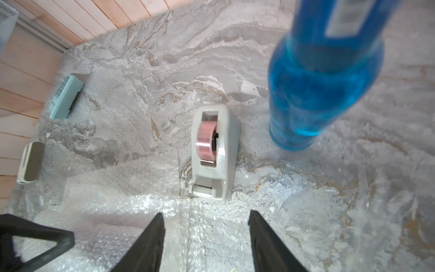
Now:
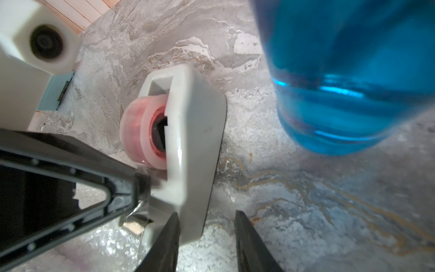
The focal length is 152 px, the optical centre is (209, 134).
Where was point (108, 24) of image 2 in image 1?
[121, 44]
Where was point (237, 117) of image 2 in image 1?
[245, 132]
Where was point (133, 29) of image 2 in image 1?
[152, 57]
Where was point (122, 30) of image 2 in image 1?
[139, 54]
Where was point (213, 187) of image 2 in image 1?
[235, 171]
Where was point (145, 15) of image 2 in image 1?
[163, 47]
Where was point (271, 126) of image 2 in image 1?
[265, 137]
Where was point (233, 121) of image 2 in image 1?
[243, 134]
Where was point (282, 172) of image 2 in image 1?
[271, 160]
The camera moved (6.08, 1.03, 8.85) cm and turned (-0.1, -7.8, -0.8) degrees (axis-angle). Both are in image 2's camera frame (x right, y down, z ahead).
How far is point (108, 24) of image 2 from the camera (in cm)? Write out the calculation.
Match in image 1: (121, 44)
Lens distortion: small, but non-square pixels can throw off triangulation
Depth ≈ 36.9 cm
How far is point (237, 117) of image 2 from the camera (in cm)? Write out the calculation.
Match in image 1: (245, 132)
Lens distortion: small
Corrected for the turn = (245, 132) rotated by (0.1, 7.8, 0.8) degrees = (268, 132)
Shift in x = 268 - 237 = 31 px
Pixels from centre = 268 - 209 = 59 px
Depth = (focal length * move right - pixels from centre * move ahead) / shift = (152 * 6.08 - 59 * 8.85) / 31 = (924.16 - 522.15) / 31 = 402.01 / 31 = 13.0 cm
